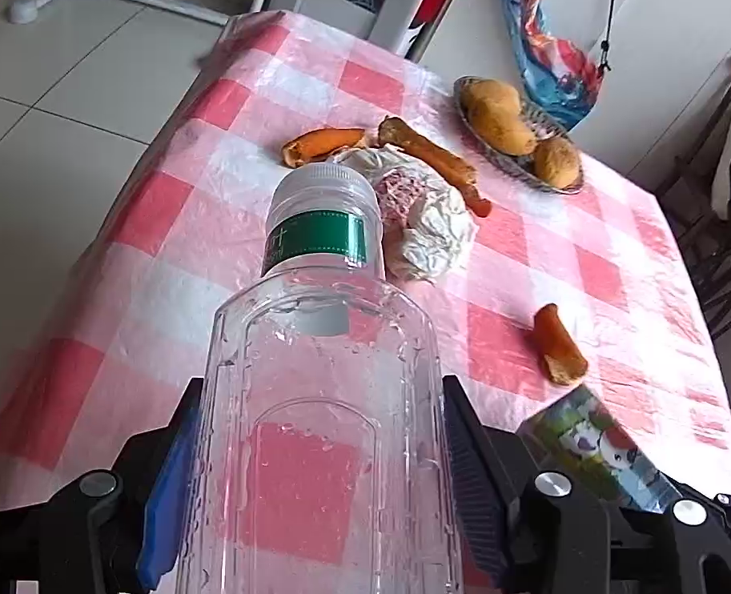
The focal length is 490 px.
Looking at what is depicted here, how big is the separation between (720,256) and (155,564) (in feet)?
4.862

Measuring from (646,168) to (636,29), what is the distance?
1.609 feet

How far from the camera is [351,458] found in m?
0.093

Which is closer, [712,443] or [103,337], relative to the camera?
[103,337]

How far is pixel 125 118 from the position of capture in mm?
849

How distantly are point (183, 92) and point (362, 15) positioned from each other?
469mm

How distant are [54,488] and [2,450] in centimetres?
2.8

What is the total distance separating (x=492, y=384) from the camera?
0.265 meters

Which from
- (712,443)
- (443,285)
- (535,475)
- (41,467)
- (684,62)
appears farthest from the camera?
(684,62)

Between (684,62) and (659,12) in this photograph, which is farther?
(684,62)

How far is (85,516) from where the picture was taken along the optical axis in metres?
0.064

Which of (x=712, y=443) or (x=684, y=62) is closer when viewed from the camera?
(x=712, y=443)

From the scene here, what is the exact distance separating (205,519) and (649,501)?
182 mm

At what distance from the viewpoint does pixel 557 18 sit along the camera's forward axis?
3.420 feet

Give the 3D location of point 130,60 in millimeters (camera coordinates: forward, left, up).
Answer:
(952, 535, 545)

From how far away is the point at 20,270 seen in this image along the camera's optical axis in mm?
593

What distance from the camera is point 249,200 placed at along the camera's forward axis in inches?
10.39

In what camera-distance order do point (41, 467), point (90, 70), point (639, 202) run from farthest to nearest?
point (90, 70), point (639, 202), point (41, 467)

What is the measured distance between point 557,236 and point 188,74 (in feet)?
3.146

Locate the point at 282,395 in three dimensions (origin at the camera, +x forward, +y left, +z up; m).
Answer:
(0.099, 0.017, -0.020)

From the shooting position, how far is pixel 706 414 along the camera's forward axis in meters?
0.342

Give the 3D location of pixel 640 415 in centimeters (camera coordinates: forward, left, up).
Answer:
(30.5, -19.6, -8.6)

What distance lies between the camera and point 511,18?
1029 millimetres
